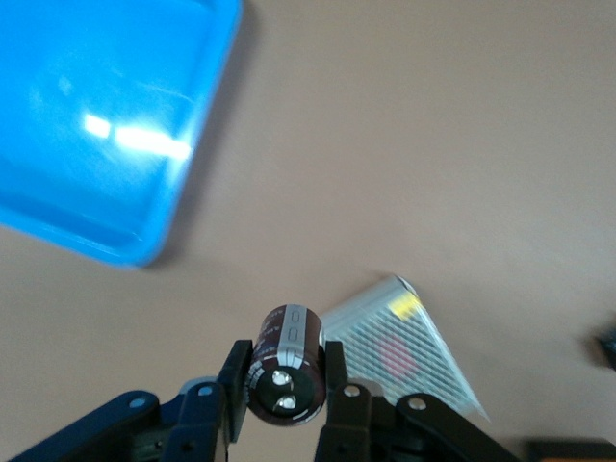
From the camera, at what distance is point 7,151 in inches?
13.41

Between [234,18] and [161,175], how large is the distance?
0.484 ft

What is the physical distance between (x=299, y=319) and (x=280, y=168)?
0.198 meters

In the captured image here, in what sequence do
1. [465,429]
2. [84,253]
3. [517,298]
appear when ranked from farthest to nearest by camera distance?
[517,298] → [84,253] → [465,429]

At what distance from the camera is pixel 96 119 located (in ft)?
1.106

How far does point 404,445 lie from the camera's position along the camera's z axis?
4.13 inches

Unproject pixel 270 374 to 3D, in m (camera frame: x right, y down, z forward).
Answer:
(-0.014, 0.050, 0.132)

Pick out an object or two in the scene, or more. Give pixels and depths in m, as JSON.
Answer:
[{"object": "capacitor", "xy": [290, 361], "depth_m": 0.131}]

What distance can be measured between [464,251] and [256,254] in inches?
7.33

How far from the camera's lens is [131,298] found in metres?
0.343

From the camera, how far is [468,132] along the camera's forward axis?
32.8 cm

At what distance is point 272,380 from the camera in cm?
13.3

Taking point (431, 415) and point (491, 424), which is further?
point (491, 424)

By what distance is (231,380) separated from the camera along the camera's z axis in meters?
0.127

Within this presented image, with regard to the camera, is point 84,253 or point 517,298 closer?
point 84,253

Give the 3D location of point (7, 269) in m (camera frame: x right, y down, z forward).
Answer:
(-0.284, 0.032, 0.345)

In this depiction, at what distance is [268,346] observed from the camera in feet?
0.459

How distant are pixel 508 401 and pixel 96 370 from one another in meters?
0.381
